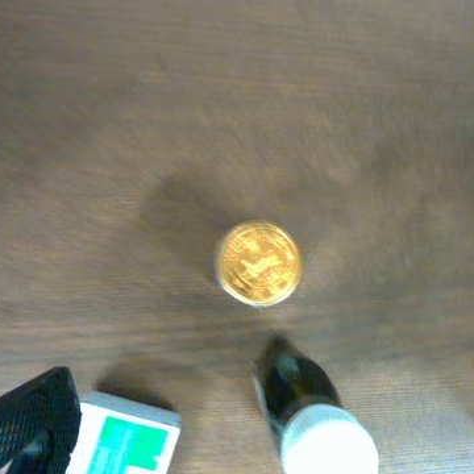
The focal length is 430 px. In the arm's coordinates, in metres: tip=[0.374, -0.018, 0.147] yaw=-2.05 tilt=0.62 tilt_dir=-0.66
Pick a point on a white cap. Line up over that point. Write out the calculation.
White cap: at (327, 441)
Going straight down, the gripper lands at: (252, 335)
Error right in the image ≈ 0.020 m
Error up in the image ≈ -0.027 m
Image right, in the arm's axes = (cos(yaw), sin(yaw)) = (cos(-2.05), sin(-2.05)) = (-0.461, -0.887)
Image up, in the arm's axes = (-sin(yaw), cos(yaw)) = (0.887, -0.461)
Move = error right × image right + error up × image up = 0.020 × (-0.461, -0.887) + (-0.027) × (0.887, -0.461) = (-0.033, -0.005) m
New position = tip + move = (0.374, -0.018) + (-0.033, -0.005) = (0.341, -0.023) m
Distance to move = √((-0.033)² + (-0.005)²) = 0.033 m
Already lined up (within 0.02 m)? 0.033 ≥ 0.02, so no
